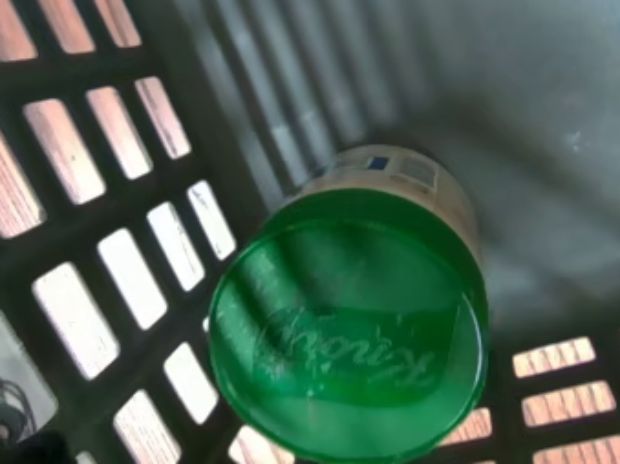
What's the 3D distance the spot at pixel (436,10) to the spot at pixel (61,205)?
Straight line: 123 mm.

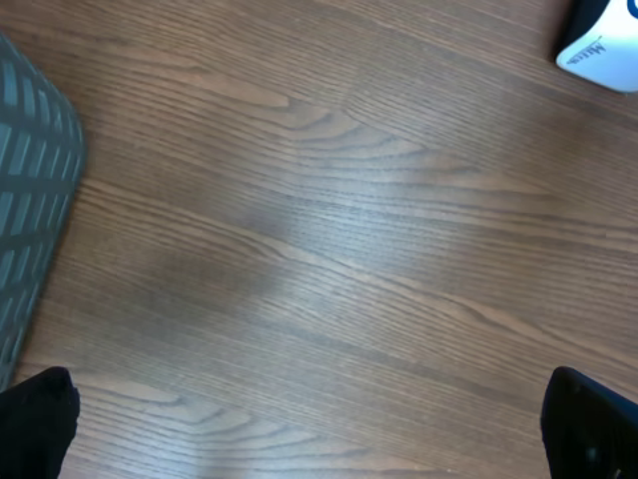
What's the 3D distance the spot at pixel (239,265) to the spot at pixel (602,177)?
Straight line: 353 mm.

